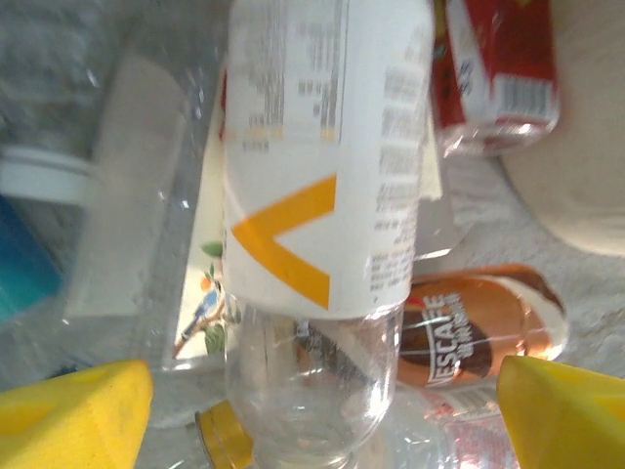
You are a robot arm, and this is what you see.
* **jaw tips to the red-labelled bottle at (498, 68) forward along the tool axis:** 0.123 meters
* **the red-labelled bottle at (498, 68) L/R of the jaws:** right
* **closer to TCP (the brown Nescafe bottle at (479, 327)/the orange chevron at (312, 195)):** the orange chevron
* **vertical gripper jog to the red-labelled bottle at (498, 68) in wrist frame:** up by 0.065 meters
